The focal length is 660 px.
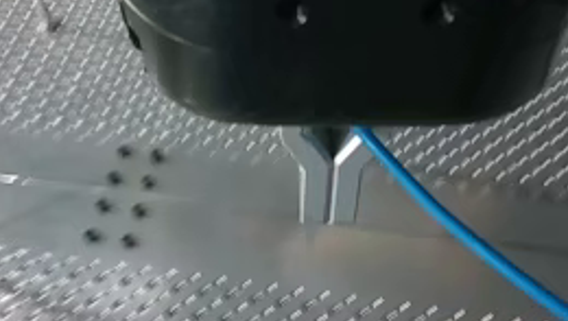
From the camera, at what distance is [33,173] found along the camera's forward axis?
572 mm

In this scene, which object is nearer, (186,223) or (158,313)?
(158,313)

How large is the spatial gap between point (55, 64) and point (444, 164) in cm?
38.8

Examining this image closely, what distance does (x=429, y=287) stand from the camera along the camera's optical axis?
1.668ft

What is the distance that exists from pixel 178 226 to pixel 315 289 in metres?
0.125

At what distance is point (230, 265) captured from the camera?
51.8 cm

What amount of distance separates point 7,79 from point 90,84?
0.081 metres

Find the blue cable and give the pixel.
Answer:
(483, 256)

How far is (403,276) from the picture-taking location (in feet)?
1.688

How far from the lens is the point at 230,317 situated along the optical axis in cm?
49.1

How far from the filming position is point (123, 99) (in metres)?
0.630

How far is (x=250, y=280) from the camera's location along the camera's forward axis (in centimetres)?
51.0

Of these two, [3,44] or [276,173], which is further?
[3,44]

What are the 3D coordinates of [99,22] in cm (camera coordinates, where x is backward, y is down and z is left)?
(-69.8, -14.5, 19.4)

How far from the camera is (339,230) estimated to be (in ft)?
1.772

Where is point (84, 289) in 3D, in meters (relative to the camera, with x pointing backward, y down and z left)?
(-0.506, 0.099, 0.153)

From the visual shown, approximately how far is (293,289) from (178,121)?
0.202 metres

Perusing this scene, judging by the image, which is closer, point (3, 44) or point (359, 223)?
point (359, 223)
